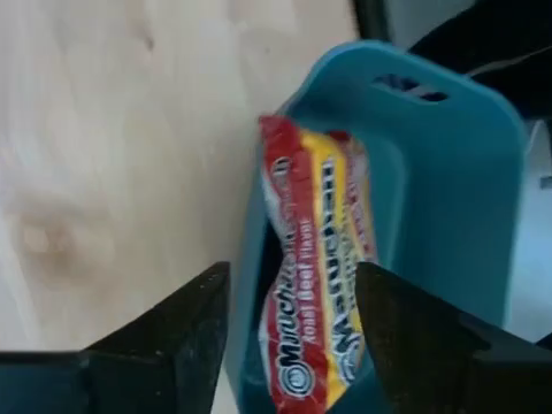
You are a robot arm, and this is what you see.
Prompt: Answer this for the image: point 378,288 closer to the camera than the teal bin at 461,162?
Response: yes

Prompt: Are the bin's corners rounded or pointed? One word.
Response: Rounded

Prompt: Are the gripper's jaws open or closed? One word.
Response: Open

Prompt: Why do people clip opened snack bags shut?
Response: To keep the food fresh

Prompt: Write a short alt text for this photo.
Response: A red and yellow roast beef flavor snack packet lies in a teal bin on a light wooden surface, with dark gripper jaws in front.

